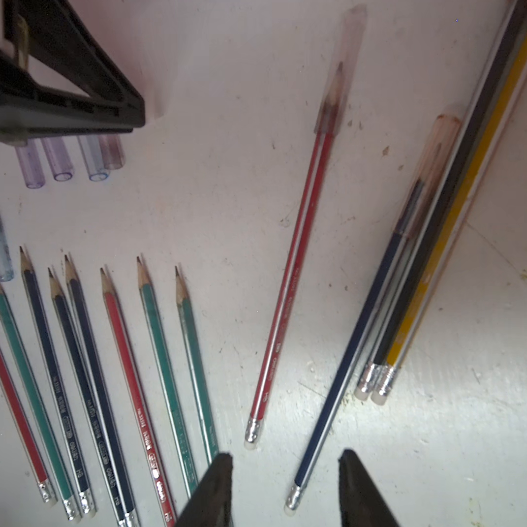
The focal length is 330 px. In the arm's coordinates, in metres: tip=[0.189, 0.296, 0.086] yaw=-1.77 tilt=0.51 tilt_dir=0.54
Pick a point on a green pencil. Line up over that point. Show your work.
Green pencil: pixel (0, 299)
Where the gripper would land: (343, 377)
Offset right in the picture ≈ -0.259 m
Offset up in the picture ≈ 0.023 m
Picture right, in the arm's axes = (cos(yaw), sin(yaw)) = (cos(-1.77), sin(-1.77)) = (-0.198, -0.980)
Picture up, in the arm's axes = (-sin(yaw), cos(yaw)) = (0.980, -0.198)
Move = offset right × picture right + offset up × picture up = -0.259 × (-0.198, -0.980) + 0.023 × (0.980, -0.198) = (0.074, 0.249) m
Goal = tip + move = (0.189, 0.296) + (0.074, 0.249) = (0.263, 0.545) m
Length of the move = √(0.074² + 0.249²) = 0.260 m
Lined up to begin with (within 0.02 m)? 0.260 ≥ 0.02, so no
